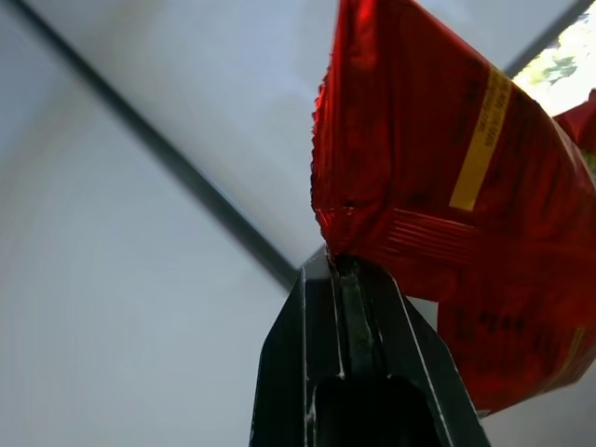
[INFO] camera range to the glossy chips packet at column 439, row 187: 0.098 m
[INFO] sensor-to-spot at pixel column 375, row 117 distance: 0.083 m
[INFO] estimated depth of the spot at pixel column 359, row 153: 0.084 m
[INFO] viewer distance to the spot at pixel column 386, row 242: 0.094 m
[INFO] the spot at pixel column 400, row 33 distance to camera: 0.080 m
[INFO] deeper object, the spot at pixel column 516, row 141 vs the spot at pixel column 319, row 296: The spot at pixel column 516, row 141
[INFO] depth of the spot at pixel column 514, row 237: 0.108 m
